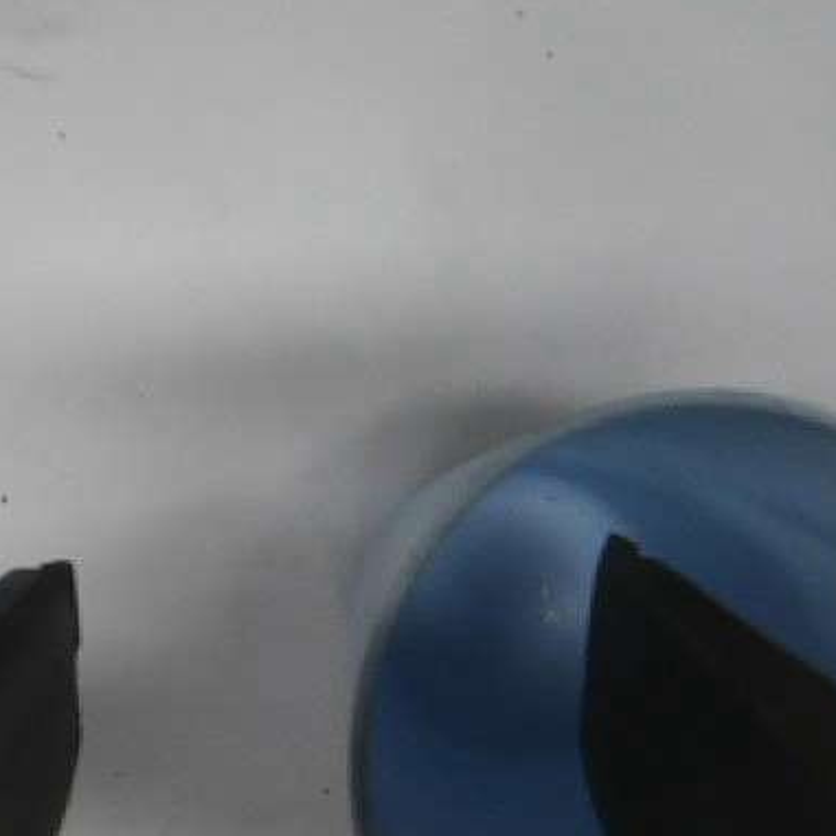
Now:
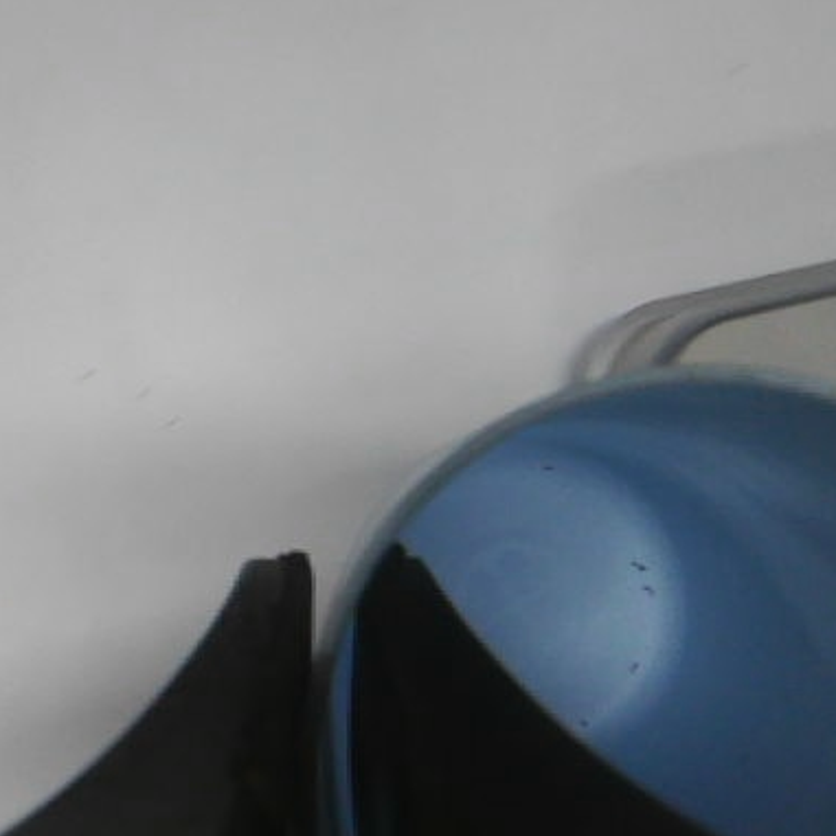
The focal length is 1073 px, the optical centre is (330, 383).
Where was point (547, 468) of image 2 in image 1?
moved
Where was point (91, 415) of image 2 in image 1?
[469, 24]
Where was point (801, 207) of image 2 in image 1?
out of view
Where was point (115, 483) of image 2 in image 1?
[487, 113]
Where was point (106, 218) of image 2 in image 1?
out of view
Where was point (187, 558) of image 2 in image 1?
[562, 219]
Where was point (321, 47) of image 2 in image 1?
out of view
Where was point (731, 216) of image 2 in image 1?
out of view
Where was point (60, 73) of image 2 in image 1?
out of view
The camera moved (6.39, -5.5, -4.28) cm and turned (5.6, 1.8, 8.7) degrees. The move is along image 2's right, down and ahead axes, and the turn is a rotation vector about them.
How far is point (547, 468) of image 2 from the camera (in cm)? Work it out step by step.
Match in image 1: it moved, so can't triangulate
Depth by eye ~ 18.5 cm
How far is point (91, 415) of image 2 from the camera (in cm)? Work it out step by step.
Match in image 1: (469, 24)
Lens distortion: small
Without the rotation = (469, 24) rotated by (-5.6, -1.8, -8.7) degrees = (385, 124)
Disparity in x = 385 - 91 = 294 px
Pixels from centre = 385 - 330 = 55 px
Depth = (focal length * move right - pixels from centre * move ahead) / disparity = (1073 * 6.39 - 55 * (-4.28)) / 294 = (6856.47 - (-235.4)) / 294 = 7091.87 / 294 = 24.1 cm
